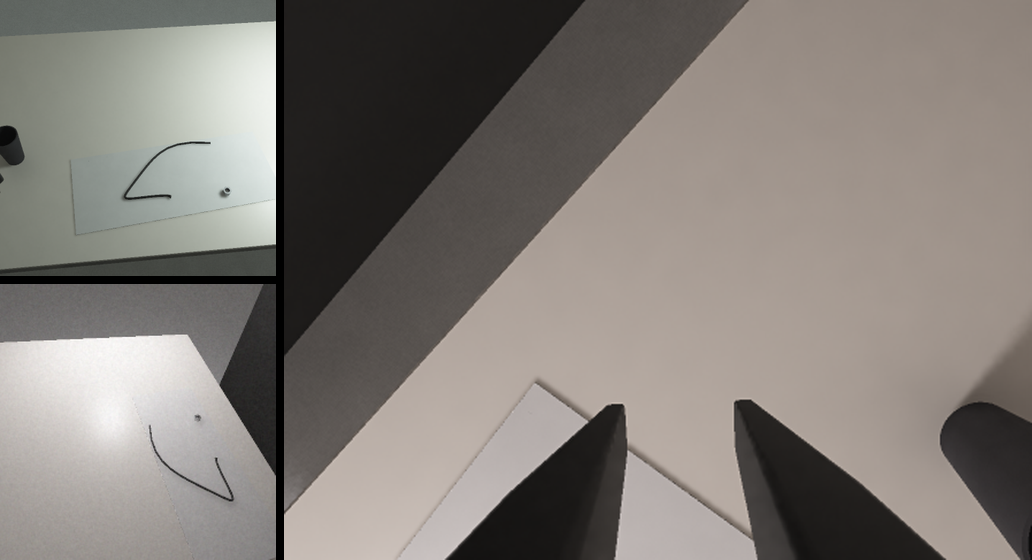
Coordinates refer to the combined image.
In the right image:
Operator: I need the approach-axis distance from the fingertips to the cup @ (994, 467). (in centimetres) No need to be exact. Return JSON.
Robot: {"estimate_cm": 15}
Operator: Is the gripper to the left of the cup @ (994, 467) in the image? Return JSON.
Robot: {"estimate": true}
